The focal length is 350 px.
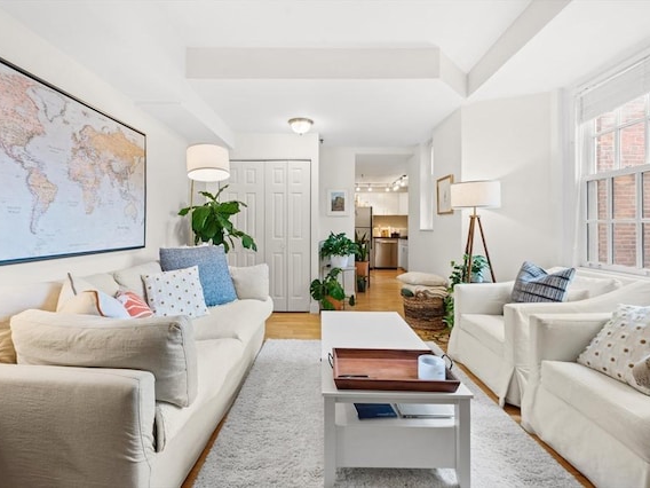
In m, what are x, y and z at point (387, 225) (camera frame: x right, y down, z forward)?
(1.95, -0.59, 11.14)

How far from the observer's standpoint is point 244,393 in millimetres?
2305

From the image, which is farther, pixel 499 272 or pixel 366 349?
pixel 499 272

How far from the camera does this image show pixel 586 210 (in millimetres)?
3222

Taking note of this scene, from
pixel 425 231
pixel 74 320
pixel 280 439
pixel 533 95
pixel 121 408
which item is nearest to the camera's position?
pixel 121 408

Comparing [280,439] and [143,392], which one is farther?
[280,439]

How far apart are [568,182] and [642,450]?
8.76 feet

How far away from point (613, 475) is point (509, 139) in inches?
121

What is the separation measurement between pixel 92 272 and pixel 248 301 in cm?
117

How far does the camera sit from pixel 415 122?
436 cm

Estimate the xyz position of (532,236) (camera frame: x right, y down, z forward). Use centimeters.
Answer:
(208, -7, 361)

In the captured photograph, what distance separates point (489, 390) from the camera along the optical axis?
2441mm

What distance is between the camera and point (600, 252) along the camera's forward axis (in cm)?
310

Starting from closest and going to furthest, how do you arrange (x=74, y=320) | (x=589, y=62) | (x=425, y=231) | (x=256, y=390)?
(x=74, y=320)
(x=256, y=390)
(x=589, y=62)
(x=425, y=231)

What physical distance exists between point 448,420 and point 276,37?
119 inches

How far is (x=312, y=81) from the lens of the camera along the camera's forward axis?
3.16 metres

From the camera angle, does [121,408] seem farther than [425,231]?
No

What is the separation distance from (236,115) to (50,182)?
2.40 metres

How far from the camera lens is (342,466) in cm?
148

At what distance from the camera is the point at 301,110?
388cm

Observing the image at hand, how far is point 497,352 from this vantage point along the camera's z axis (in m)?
2.36

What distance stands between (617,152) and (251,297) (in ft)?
10.7

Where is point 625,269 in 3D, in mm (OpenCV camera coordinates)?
(2327, 200, 2804)
